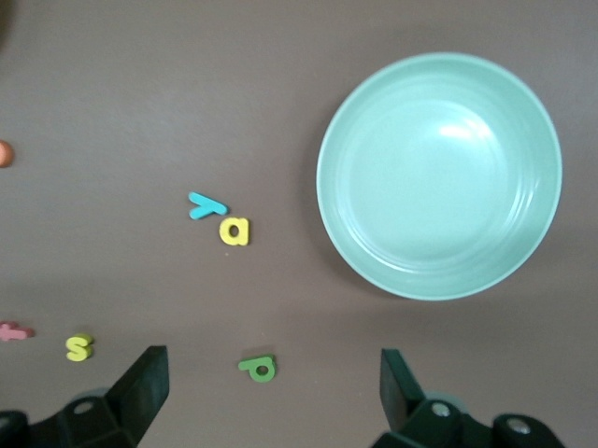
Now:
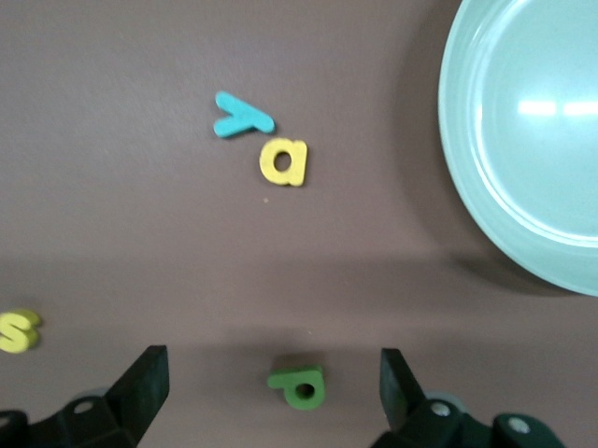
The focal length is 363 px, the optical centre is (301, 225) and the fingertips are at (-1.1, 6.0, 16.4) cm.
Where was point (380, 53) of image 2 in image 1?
[288, 160]
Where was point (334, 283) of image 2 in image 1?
[275, 301]
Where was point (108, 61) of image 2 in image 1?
[120, 176]
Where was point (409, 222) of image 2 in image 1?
[316, 260]
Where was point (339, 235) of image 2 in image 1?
[274, 272]
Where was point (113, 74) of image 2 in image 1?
[123, 184]
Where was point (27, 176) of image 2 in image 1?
[75, 249]
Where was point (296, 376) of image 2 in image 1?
[256, 361]
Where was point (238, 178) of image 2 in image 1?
[208, 242]
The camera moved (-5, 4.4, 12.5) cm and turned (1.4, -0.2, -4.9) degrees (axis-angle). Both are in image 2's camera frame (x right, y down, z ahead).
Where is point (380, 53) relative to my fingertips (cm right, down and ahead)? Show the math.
Same point in image 1: (288, 160)
Lens distortion: small
Corrected for the turn = (288, 160) rotated by (-1.4, 0.2, 4.9) degrees = (295, 168)
Disparity in y = 168 - 53 = 115 px
Pixels from centre = 168 - 225 = -57 px
Depth = (focal length * move down - pixels from centre * move ahead) / disparity = (363 * 4.4 - (-57) * 12.5) / 115 = (1597.2 - (-712.5)) / 115 = 2309.7 / 115 = 20.1 cm
Right of the camera = (x - centre x) * depth / focal length = (380 - 301) * 20.1 / 363 = 4.4 cm
Down from the camera = (y - centre y) * depth / focal length = (53 - 225) * 20.1 / 363 = -9.5 cm
From the fingertips = (right, down, depth) - fingertips = (4.4, -9.5, 20.1) - (-1.1, 6.0, 16.4) = (5.5, -15.5, 3.7) cm
Between the fingers? no
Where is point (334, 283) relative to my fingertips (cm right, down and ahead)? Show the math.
Same point in image 1: (275, 301)
Lens distortion: small
Corrected for the turn = (275, 301) rotated by (-1.4, 0.2, 4.9) degrees = (269, 308)
Disparity in x = 269 - 334 = -65 px
Pixels from centre = 269 - 301 = -32 px
Depth = (focal length * move right - pixels from centre * move ahead) / disparity = (363 * (-5) - (-32) * 12.5) / (-65) = (-1815 - (-400)) / (-65) = -1415 / (-65) = 21.8 cm
Right of the camera = (x - centre x) * depth / focal length = (334 - 301) * 21.8 / 363 = 2.0 cm
Down from the camera = (y - centre y) * depth / focal length = (283 - 225) * 21.8 / 363 = 3.5 cm
From the fingertips = (right, down, depth) - fingertips = (2.0, 3.5, 21.8) - (-1.1, 6.0, 16.4) = (3.1, -2.5, 5.4) cm
Between the fingers? no
